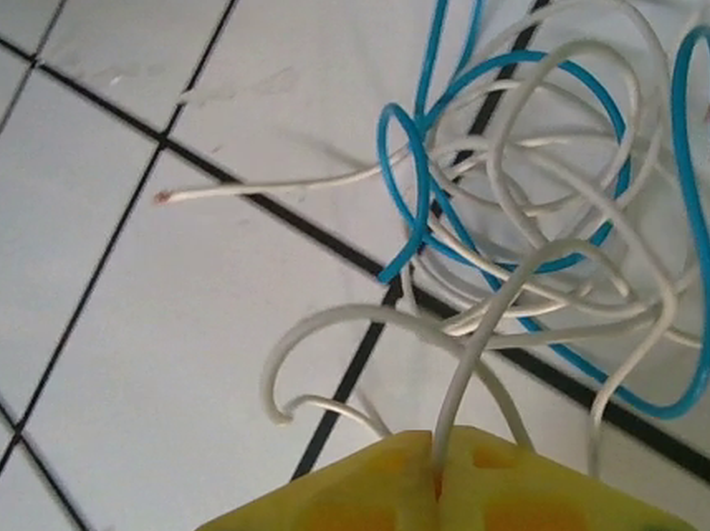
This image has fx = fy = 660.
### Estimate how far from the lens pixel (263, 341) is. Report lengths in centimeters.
16.1 cm.

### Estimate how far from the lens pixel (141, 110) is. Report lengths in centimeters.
21.2 cm.

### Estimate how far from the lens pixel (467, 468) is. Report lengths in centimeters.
7.8 cm.

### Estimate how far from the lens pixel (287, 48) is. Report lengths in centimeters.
17.8 cm.

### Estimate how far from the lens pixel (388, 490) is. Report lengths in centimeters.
7.4 cm.

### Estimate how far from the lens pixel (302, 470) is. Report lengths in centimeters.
14.7 cm.

